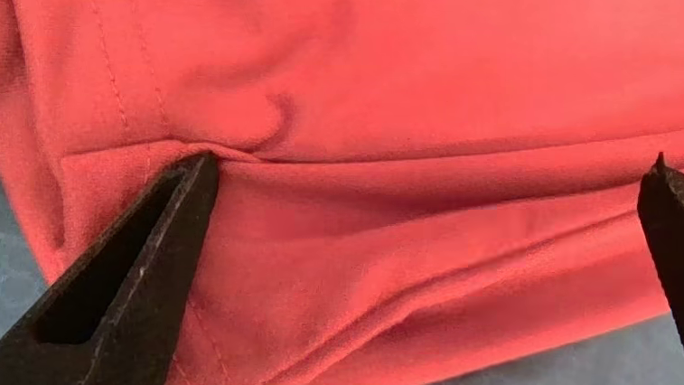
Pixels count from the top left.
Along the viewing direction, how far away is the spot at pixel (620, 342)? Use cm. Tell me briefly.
Relative to the camera, the spot at pixel (620, 342) sits at a depth of 18.3 cm.
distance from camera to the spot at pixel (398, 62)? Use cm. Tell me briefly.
The spot at pixel (398, 62) lies at roughly 13.2 cm from the camera.
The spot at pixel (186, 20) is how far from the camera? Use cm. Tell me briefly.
The spot at pixel (186, 20) sits 12.0 cm from the camera.
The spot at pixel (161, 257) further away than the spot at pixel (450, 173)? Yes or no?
No.
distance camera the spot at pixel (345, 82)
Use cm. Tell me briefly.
The estimated depth of the spot at pixel (345, 82) from the camera is 12.9 cm.
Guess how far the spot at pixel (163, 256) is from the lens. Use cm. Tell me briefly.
In camera coordinates, the spot at pixel (163, 256) has a depth of 10.0 cm.
